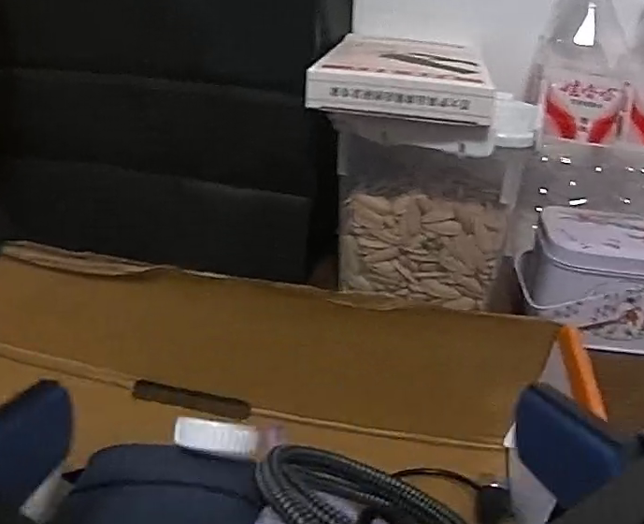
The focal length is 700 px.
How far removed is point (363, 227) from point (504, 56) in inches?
7.02

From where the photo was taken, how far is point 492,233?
38.8cm

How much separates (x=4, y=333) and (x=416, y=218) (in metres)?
0.235

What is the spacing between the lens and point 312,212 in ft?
1.381

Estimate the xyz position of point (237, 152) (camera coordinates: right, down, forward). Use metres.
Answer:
(-0.051, -0.066, 0.416)

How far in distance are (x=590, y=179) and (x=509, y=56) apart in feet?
0.351

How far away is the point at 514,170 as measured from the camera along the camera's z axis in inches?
14.87

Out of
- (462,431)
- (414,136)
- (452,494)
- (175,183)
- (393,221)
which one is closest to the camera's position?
(452,494)

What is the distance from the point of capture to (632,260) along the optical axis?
0.371 metres

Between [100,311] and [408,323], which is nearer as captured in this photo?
[408,323]

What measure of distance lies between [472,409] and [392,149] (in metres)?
0.155

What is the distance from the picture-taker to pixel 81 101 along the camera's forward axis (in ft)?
1.412

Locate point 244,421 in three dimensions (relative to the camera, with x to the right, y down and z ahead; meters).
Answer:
(-0.035, 0.073, 0.313)

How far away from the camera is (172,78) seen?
1.351 ft

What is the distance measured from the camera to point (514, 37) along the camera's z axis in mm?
466

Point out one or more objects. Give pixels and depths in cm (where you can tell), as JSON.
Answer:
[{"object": "white cap", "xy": [215, 436]}, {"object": "cardboard box", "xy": [293, 343], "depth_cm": 30.1}, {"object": "navy pouch", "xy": [153, 503], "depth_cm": 17.9}]

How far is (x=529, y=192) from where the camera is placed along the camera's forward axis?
1.469 feet

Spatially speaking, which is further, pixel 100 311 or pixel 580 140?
pixel 580 140
